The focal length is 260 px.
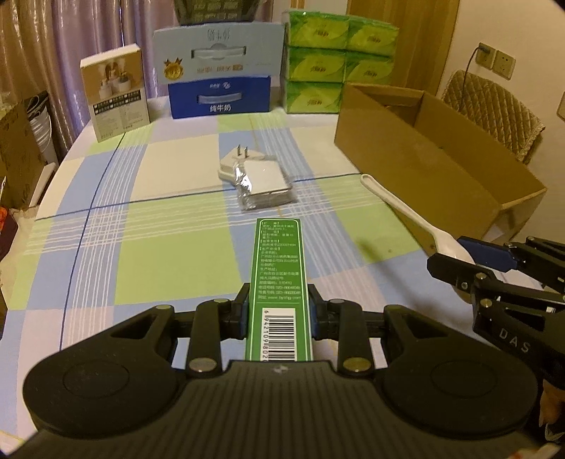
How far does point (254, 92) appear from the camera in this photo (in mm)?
507

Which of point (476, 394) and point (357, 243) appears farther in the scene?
point (357, 243)

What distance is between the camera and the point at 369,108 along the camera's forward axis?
14.06 inches

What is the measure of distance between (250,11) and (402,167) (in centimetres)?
42.1

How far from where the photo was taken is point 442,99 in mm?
767

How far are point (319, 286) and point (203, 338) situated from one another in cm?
22.3

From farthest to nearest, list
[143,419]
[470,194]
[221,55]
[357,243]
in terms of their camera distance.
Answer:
1. [221,55]
2. [357,243]
3. [470,194]
4. [143,419]

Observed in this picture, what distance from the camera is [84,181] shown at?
0.350 metres

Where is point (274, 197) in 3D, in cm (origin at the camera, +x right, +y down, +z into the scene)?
(-2.3, -4.5, 35.3)

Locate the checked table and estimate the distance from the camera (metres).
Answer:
[170,198], 0.350 metres

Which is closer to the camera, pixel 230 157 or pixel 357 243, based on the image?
pixel 357 243

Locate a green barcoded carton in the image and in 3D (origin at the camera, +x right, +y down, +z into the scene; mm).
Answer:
[277, 268], at (-7, 20, 144)

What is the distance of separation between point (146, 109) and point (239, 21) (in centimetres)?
25.8

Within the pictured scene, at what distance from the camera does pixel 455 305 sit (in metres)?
0.281

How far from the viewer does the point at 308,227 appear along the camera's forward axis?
0.342 m

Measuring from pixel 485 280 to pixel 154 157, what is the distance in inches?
18.74

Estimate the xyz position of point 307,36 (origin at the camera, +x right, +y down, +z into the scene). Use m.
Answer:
(0.032, -0.387, 0.432)

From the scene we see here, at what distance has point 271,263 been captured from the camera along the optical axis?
5.76 inches

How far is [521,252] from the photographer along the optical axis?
5.63 inches
